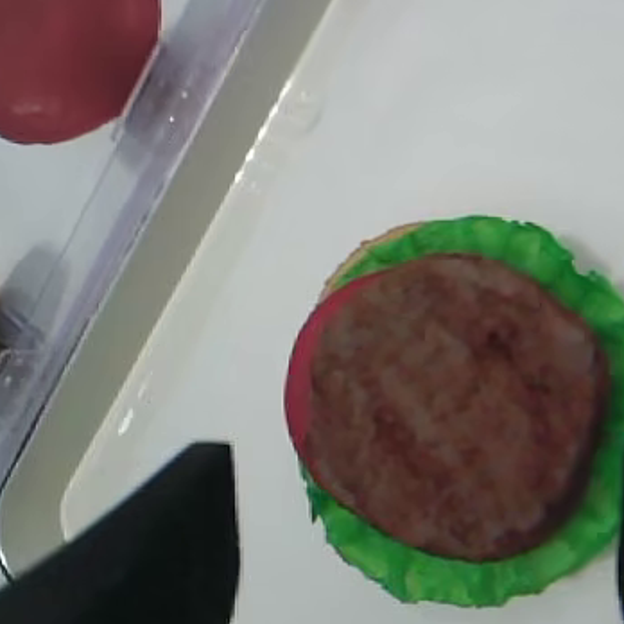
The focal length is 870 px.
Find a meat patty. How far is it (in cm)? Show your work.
Location: (458, 382)
Opposite edges: (418, 548), (488, 260)
Span in the image = √((488 - 418)² + (548 - 260)²) = 296 px
Physical span ≈ 8.5 cm
Distance = focal length × physical span / span in the image = 870 × 8.5 / 296 = 25.0 cm
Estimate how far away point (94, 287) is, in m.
0.347
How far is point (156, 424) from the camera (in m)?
0.339
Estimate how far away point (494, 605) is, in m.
0.261
